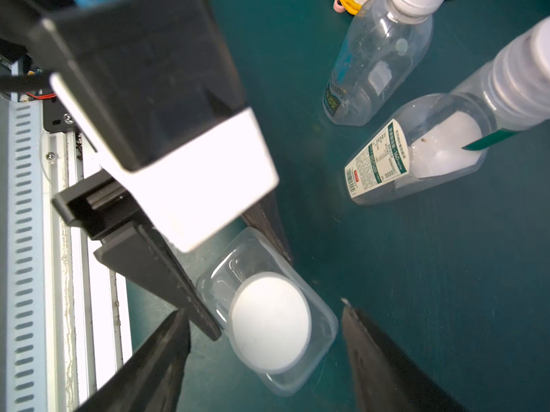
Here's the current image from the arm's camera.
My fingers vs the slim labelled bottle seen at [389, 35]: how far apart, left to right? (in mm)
right: 103 mm
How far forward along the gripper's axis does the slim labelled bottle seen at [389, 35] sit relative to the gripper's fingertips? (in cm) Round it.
approx. 16 cm
